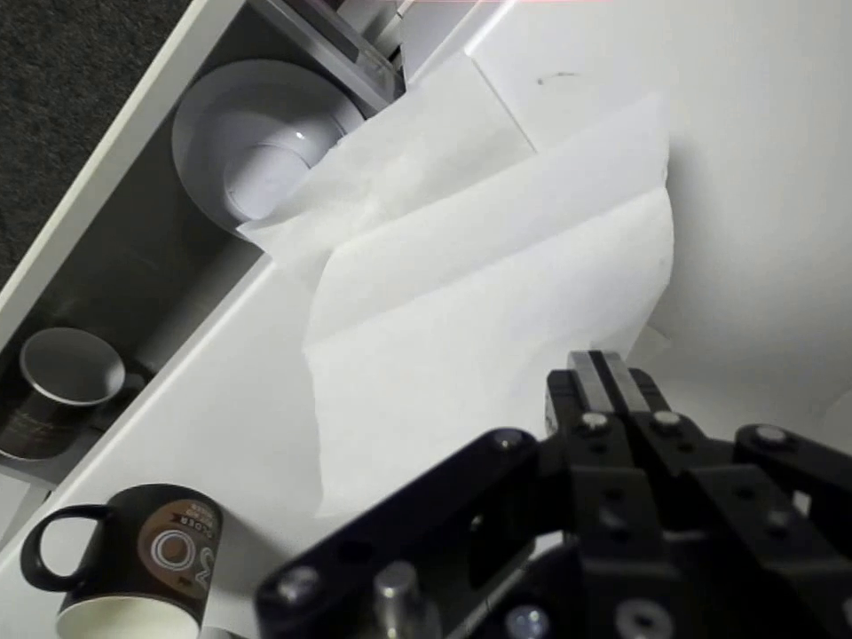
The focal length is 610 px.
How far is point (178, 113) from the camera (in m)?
0.48
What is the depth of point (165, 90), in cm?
35.1
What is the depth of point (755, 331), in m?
0.44
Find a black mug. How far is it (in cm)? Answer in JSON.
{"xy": [136, 587], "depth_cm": 39.2}
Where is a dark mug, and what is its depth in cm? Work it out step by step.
Pixel: (65, 387)
Opposite edges: (16, 362), (83, 427)
Size in pixels = sqrt((83 - 16)^2 + (427 - 362)^2) = 93 px
Real size: about 8.1 cm
Depth = focal length * real size / size in pixels = 610 * 8.1 / 93 = 53.1 cm
